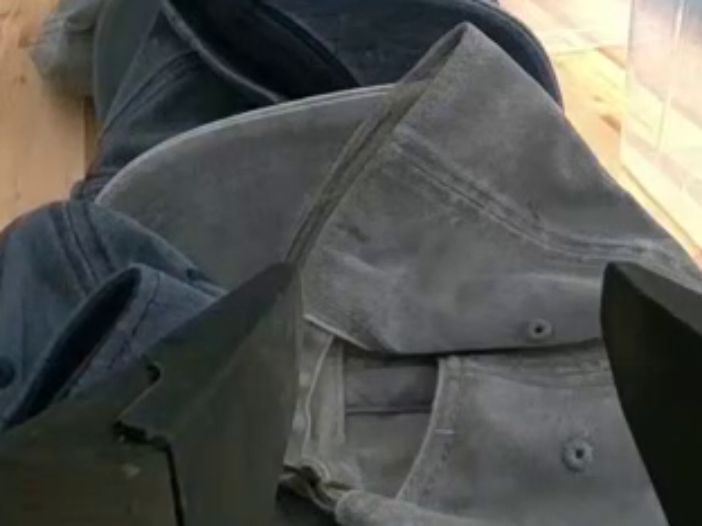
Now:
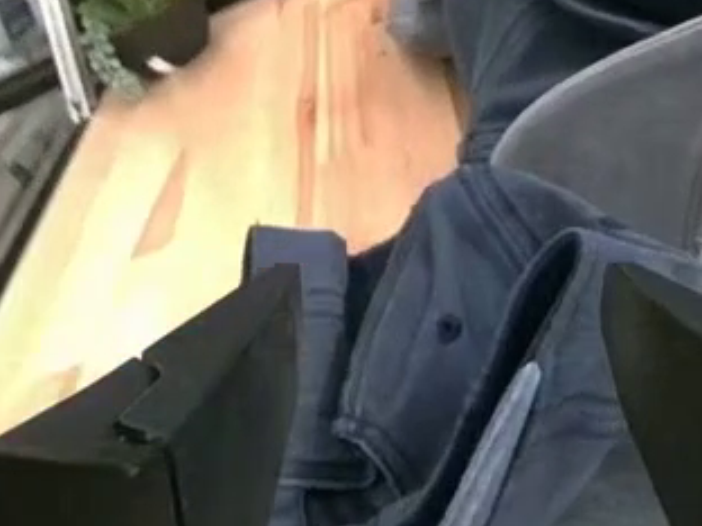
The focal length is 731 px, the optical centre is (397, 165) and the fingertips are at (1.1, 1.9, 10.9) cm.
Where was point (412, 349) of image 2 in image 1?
out of view
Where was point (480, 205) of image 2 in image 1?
[68, 243]
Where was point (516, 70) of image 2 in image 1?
[151, 119]
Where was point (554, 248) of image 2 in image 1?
[112, 284]
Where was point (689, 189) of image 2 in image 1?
[285, 254]
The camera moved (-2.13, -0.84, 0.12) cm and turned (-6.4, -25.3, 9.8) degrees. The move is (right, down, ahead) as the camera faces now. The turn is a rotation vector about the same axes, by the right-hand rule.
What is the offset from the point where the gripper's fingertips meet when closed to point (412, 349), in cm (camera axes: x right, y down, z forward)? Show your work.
Same point in image 1: out of view, so can't triangulate
Estimated depth ≈ 23.5 cm
Right of the camera = (x − centre x) × depth ÷ focal length = (412 − 397) × 23.5 ÷ 731 = 0.5 cm
Down from the camera = (y − centre y) × depth ÷ focal length = (349 − 165) × 23.5 ÷ 731 = 5.9 cm
Offset = (right, down, depth) − fingertips = (0.5, 5.9, 23.5) − (1.1, 1.9, 10.9) = (-0.6, 4.0, 12.6) cm
Between the fingers? no
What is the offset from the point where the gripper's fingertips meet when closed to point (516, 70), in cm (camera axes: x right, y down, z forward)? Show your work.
Same point in image 1: (151, 119)
Lens distortion: small
Without the rotation = (151, 119) rotated by (6.4, 25.3, -9.8) degrees = (470, 53)
Shift in x = 470 − 516 = -46 px
Pixels from centre = 470 − 397 = 73 px
Depth = (focal length × move right − pixels from centre × move ahead) ÷ shift = (731 × (-2.13) − 73 × 0.12) ÷ (-46) = (-1557.03 − 8.76) ÷ (-46) = -1565.79 ÷ (-46) = 34.0 cm
Right of the camera = (x − centre x) × depth ÷ focal length = (516 − 397) × 34.0 ÷ 731 = 5.5 cm
Down from the camera = (y − centre y) × depth ÷ focal length = (70 − 165) × 34.0 ÷ 731 = -4.4 cm
Offset = (right, down, depth) − fingertips = (5.5, -4.4, 34.0) − (1.1, 1.9, 10.9) = (4.4, -6.3, 23.1) cm
Between the fingers? no
